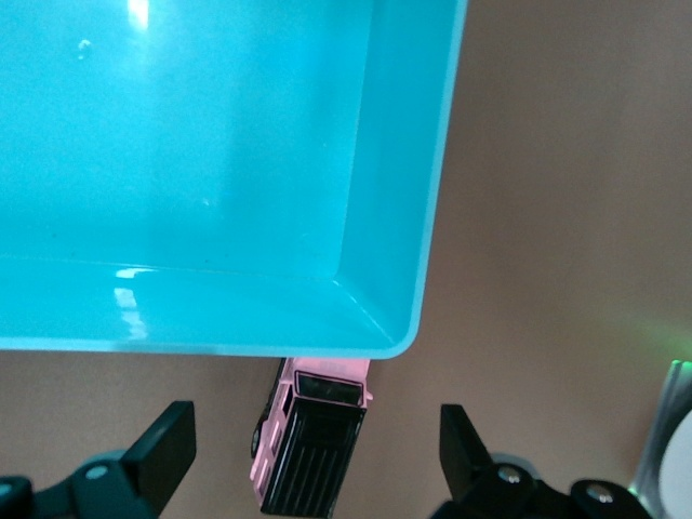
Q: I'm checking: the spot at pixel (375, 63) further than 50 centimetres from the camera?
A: No.
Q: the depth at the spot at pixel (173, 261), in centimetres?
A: Approximately 23.9 centimetres.
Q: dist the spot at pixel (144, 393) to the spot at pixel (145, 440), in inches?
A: Approximately 5.6 inches.
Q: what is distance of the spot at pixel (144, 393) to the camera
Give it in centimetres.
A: Approximately 24.8 centimetres.
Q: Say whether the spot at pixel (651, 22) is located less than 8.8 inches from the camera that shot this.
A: No.
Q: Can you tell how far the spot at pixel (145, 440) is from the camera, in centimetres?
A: Approximately 12.2 centimetres.
